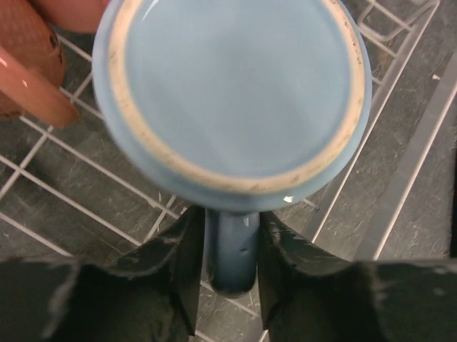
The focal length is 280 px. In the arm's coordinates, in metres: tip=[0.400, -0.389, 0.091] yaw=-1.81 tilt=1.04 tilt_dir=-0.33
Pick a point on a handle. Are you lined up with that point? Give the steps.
Handle: at (24, 85)
Going straight down, the gripper lands at: (228, 206)
Error right in the image ≈ -0.088 m
Error up in the image ≈ 0.050 m
Image right, in the arm's axes = (cos(yaw), sin(yaw)) = (cos(-1.81), sin(-1.81)) = (-0.237, -0.972)
Image up, in the arm's axes = (-sin(yaw), cos(yaw)) = (0.972, -0.237)
Move = error right × image right + error up × image up = -0.088 × (-0.237, -0.972) + 0.050 × (0.972, -0.237) = (0.069, 0.074) m
Target = tip + move = (0.400, -0.389) + (0.069, 0.074) = (0.469, -0.315) m
Length of the move = √(0.069² + 0.074²) = 0.101 m
Lined up (within 0.02 m)? 0.101 ≥ 0.02, so no
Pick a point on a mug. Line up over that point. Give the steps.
Mug: at (235, 100)
Going straight down, the gripper lands at: (228, 206)
Error right in the image ≈ -0.006 m, ignoring height (the point only appears right of the landing spot because of the viewpoint)
Error up in the image ≈ 0.034 m
Image right, in the arm's axes = (cos(yaw), sin(yaw)) = (cos(-1.81), sin(-1.81)) = (-0.237, -0.972)
Image up, in the arm's axes = (-sin(yaw), cos(yaw)) = (0.972, -0.237)
Move = error right × image right + error up × image up = -0.006 × (-0.237, -0.972) + 0.034 × (0.972, -0.237) = (0.034, -0.002) m
Target = tip + move = (0.400, -0.389) + (0.034, -0.002) = (0.434, -0.391) m
Length of the move = √(0.034² + (-0.002)²) = 0.034 m
Lined up already (within 0.02 m)? 0.034 ≥ 0.02, so no
